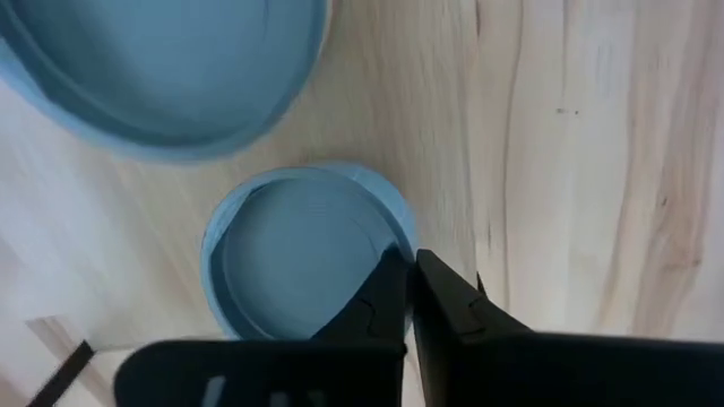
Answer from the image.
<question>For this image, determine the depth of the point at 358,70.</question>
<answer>~12.6 cm</answer>
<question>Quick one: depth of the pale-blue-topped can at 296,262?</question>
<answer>~11.9 cm</answer>
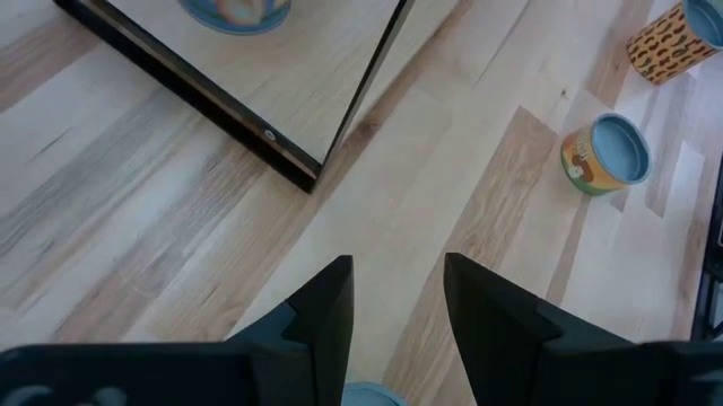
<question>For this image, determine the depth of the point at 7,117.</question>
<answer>~20.3 cm</answer>
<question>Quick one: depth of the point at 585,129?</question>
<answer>~30.9 cm</answer>
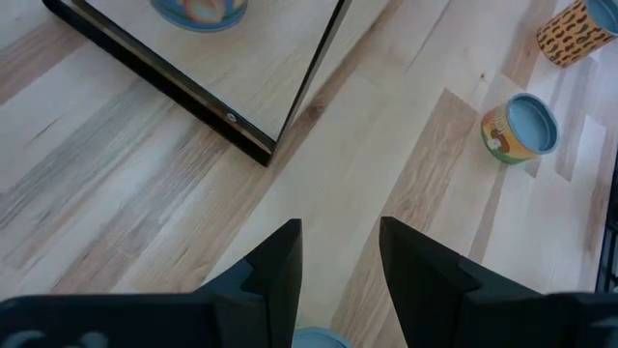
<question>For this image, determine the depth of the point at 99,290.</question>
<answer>~19.2 cm</answer>
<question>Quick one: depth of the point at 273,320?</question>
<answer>~6.3 cm</answer>
